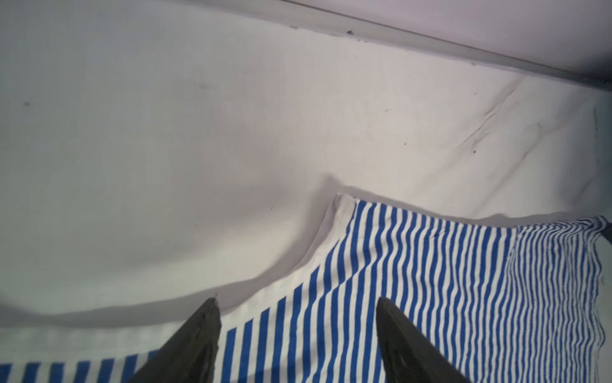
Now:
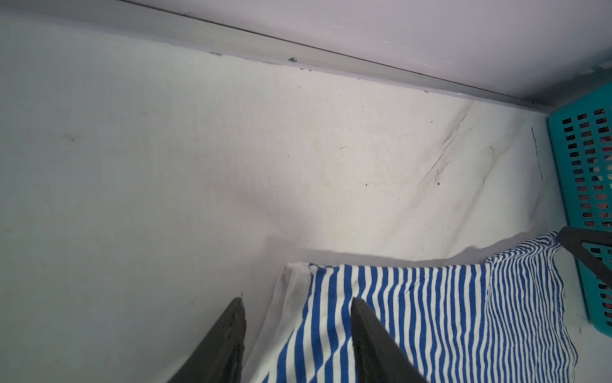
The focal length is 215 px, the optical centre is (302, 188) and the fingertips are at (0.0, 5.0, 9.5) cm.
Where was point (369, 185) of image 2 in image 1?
[407, 145]
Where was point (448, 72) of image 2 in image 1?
[500, 46]
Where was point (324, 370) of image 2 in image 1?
[358, 276]
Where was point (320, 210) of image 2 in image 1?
[365, 159]
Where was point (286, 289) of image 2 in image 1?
[336, 210]
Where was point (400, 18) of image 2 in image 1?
out of view
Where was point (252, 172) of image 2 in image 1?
[315, 123]
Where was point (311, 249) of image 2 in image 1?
[356, 188]
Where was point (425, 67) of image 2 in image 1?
[475, 40]
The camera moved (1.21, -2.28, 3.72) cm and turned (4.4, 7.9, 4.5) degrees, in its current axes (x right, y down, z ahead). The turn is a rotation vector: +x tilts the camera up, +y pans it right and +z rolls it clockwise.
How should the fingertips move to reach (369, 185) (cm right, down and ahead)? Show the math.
Same point in image 1: (407, 145)
Lens distortion: small, but non-square pixels can throw off triangulation
Depth by eye ≈ 14.5 cm
Right of the camera = (x - centre x) × depth / focal length = (369 - 302) × 14.5 / 215 = 4.5 cm
Down from the camera = (y - centre y) × depth / focal length = (185 - 188) × 14.5 / 215 = -0.2 cm
Offset = (right, down, depth) - fingertips = (4.5, -0.2, 14.5) - (0.0, 5.0, 9.5) = (4.5, -5.2, 5.0) cm
Would closing now pinch that exact spot? no
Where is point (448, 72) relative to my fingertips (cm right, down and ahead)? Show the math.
Same point in image 1: (500, 46)
Lens distortion: small, but non-square pixels can throw off triangulation
Depth by eye ≈ 19.6 cm
Right of the camera ≈ 13.4 cm
Down from the camera ≈ -9.9 cm
Offset = (right, down, depth) - fingertips = (13.4, -9.9, 19.6) - (0.0, 5.0, 9.5) = (13.4, -14.9, 10.1) cm
Would closing now pinch that exact spot? no
